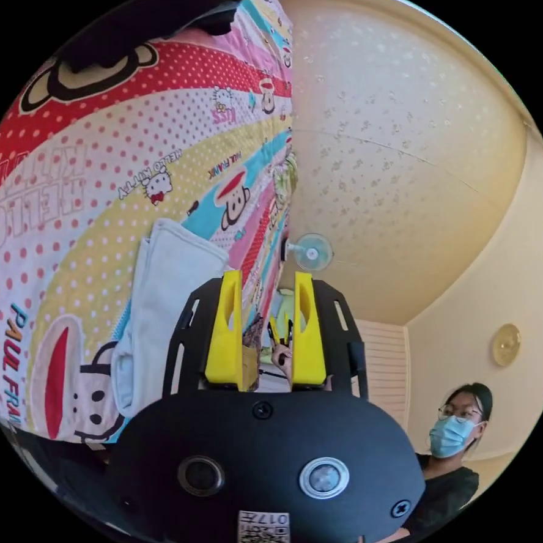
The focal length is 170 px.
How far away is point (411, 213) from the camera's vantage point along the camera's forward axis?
109.7 cm

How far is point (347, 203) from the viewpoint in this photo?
4.062ft

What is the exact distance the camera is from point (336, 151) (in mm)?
962

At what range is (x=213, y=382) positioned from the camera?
0.196ft

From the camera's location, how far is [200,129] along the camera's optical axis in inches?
9.26

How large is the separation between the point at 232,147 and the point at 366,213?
1254mm

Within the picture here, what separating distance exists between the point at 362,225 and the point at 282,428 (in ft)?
5.231

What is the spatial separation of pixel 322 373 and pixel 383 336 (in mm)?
3123

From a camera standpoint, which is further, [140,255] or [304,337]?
[140,255]

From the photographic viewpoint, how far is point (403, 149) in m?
0.770

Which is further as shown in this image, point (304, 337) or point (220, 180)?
point (220, 180)

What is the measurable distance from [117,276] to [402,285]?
2.403 m

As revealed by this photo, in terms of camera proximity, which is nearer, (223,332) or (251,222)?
(223,332)

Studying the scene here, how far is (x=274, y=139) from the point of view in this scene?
2.267ft

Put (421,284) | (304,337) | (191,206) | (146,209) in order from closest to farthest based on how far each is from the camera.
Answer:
(304,337), (146,209), (191,206), (421,284)

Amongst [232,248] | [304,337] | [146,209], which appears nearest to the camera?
[304,337]

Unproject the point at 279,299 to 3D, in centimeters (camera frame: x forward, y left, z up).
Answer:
(227.2, -10.2, -36.9)

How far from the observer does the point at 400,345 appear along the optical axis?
223.4 centimetres

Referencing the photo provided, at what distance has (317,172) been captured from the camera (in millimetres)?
1118

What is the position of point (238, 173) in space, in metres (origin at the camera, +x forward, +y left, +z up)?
(0.443, 0.093, 0.280)

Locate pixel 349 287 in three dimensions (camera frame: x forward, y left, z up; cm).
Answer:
(202.1, -97.2, -19.0)

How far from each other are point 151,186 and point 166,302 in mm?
169

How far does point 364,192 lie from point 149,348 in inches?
57.71
